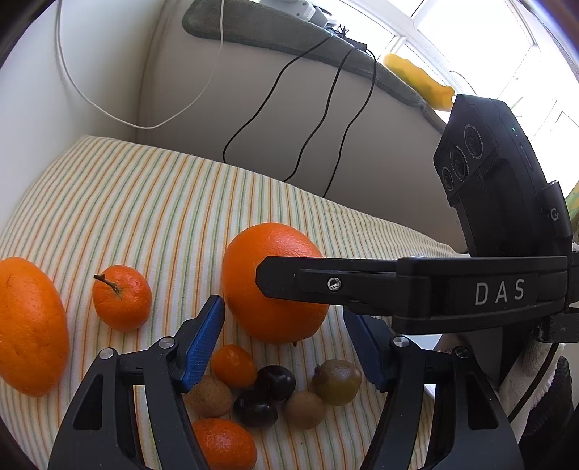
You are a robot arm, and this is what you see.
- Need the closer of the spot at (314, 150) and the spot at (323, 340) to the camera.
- the spot at (323, 340)
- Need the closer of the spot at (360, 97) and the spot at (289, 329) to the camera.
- the spot at (289, 329)
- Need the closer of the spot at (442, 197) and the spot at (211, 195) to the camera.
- the spot at (211, 195)
